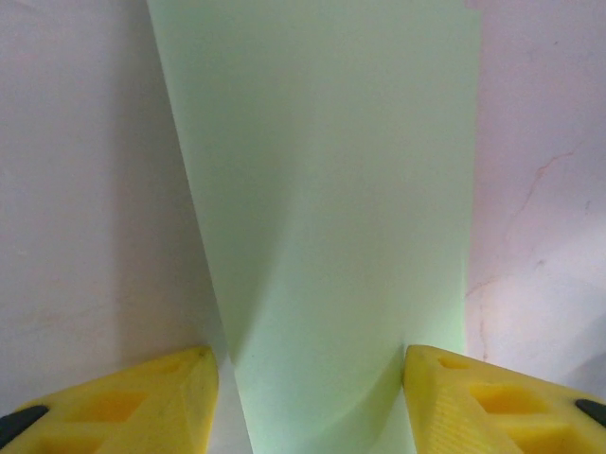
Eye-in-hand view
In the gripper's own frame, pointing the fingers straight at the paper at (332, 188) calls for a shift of 6 millimeters to the right and 38 millimeters up.
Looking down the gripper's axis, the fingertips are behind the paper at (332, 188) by 23 millimeters.
